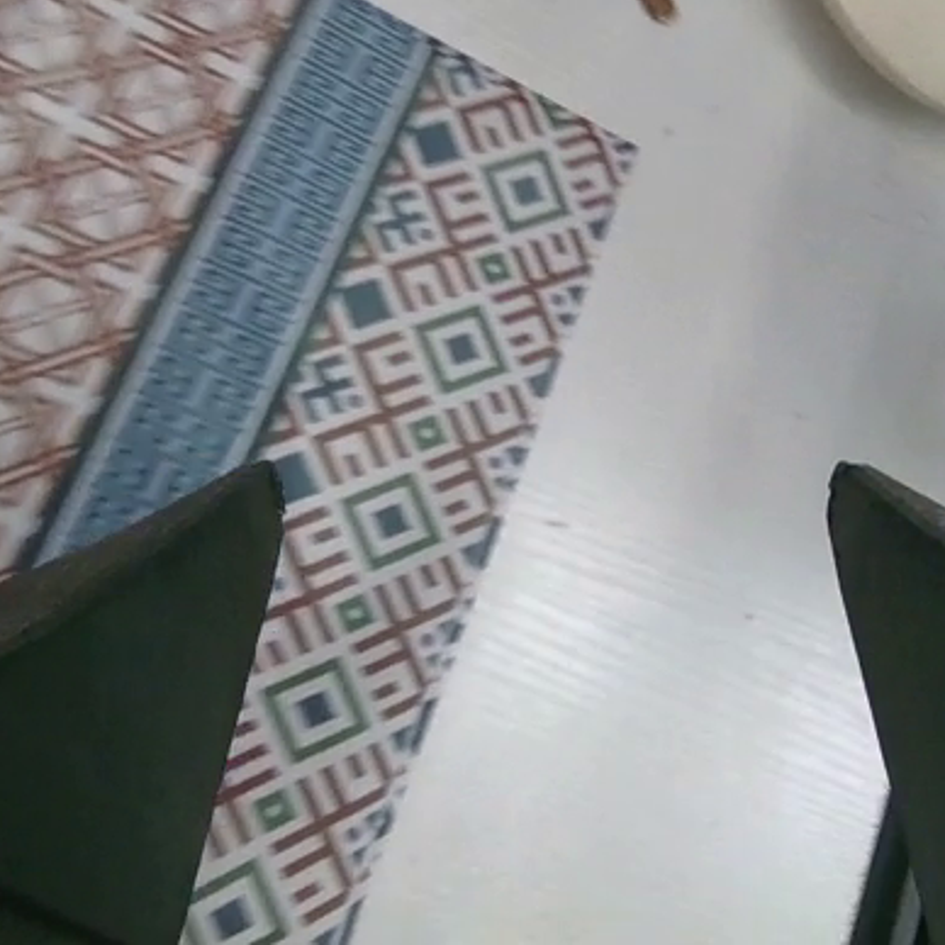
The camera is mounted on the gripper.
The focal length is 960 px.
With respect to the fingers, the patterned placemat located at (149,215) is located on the left.
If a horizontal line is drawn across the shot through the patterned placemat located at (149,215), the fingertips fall below it.
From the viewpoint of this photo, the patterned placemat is 11 in away.
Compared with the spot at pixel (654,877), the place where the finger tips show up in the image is higher.
